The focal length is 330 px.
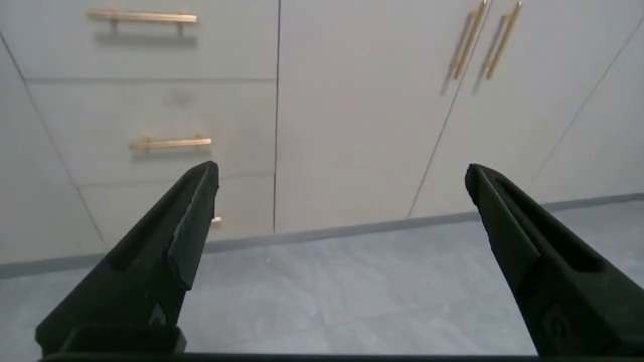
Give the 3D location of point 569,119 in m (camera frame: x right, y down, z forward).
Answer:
(0.746, -0.179, 0.978)

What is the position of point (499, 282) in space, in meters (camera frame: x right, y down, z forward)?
(0.564, 0.321, 1.024)

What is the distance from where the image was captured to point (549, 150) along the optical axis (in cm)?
106.2

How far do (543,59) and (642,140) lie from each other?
71.3 cm

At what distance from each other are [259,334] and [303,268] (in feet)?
0.713

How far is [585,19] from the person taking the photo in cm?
74.6

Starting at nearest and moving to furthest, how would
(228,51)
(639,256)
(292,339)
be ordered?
(228,51)
(292,339)
(639,256)

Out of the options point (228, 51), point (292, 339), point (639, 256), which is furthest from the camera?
point (639, 256)

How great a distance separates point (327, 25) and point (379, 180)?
18.32 inches

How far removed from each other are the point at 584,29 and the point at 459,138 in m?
0.359

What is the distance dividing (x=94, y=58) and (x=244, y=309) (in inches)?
26.00

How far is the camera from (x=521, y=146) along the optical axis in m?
1.006

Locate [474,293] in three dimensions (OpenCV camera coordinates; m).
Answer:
(0.468, 0.342, 0.988)

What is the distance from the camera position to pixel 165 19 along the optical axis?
21.08 inches

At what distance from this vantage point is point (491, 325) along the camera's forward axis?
3.034 feet

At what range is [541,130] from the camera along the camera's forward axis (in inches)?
38.51

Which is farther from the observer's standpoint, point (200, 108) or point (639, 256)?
point (639, 256)

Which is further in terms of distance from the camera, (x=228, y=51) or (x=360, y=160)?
(x=360, y=160)

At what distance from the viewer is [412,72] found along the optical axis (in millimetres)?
761

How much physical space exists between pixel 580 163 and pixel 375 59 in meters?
0.938

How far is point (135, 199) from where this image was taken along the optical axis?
2.568 feet

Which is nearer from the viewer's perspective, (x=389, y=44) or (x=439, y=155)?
(x=389, y=44)

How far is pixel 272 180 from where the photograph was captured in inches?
33.53
